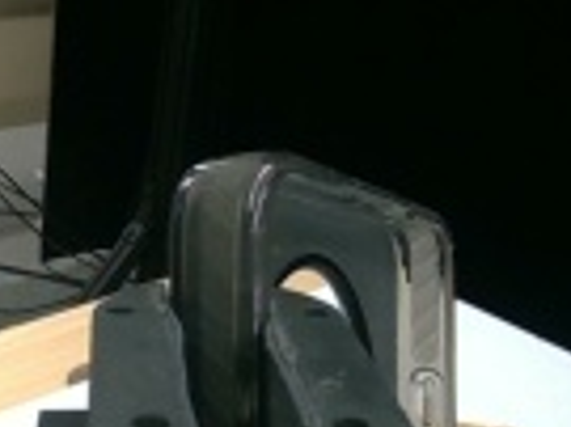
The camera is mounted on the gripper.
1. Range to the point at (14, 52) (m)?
1.80 meters.
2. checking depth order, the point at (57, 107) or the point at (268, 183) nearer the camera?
The point at (268, 183).
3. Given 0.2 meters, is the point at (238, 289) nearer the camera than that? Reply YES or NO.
YES.
